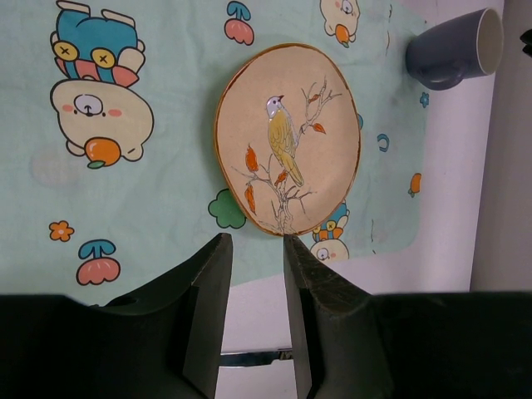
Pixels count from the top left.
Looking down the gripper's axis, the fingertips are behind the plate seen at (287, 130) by 203 mm.
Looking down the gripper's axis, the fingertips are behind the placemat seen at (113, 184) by 97 mm.
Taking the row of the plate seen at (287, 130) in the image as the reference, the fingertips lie below it.
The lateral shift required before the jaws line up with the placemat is 120 mm left.
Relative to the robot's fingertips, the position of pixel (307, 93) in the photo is higher.
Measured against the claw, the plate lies right.
